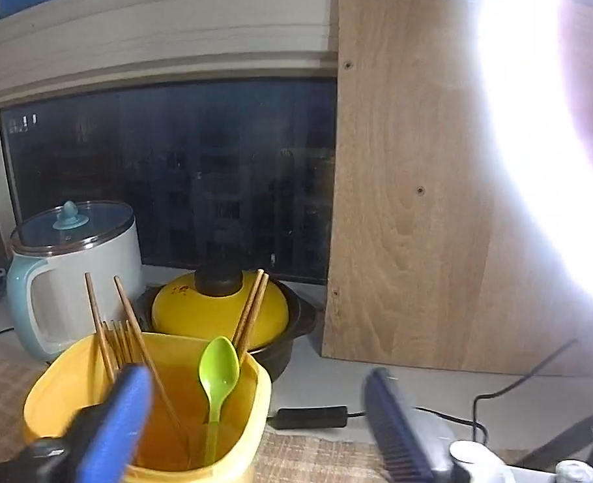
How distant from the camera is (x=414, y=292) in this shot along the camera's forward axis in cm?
42.8

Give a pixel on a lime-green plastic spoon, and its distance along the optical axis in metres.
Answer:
(217, 389), 0.238 metres

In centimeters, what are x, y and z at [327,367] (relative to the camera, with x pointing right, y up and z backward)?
(3.8, -14.7, -45.3)

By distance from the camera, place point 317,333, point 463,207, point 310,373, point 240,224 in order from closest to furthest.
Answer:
point 463,207
point 310,373
point 317,333
point 240,224

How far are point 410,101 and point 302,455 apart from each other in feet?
1.16

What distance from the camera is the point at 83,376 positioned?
24.3 centimetres

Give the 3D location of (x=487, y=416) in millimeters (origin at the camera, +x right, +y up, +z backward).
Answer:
(214, -186, -374)

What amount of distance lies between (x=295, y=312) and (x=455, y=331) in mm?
189

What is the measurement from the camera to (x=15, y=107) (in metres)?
0.55

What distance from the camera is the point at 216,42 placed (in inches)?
16.29

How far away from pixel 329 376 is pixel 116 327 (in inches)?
10.24

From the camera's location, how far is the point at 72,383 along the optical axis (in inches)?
9.17

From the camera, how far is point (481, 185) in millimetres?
384

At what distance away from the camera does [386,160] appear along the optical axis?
1.303ft

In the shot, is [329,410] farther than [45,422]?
Yes

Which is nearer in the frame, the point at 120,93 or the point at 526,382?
the point at 526,382

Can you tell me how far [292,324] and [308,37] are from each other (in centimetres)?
30.6

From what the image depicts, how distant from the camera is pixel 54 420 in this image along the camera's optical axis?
8.02 inches
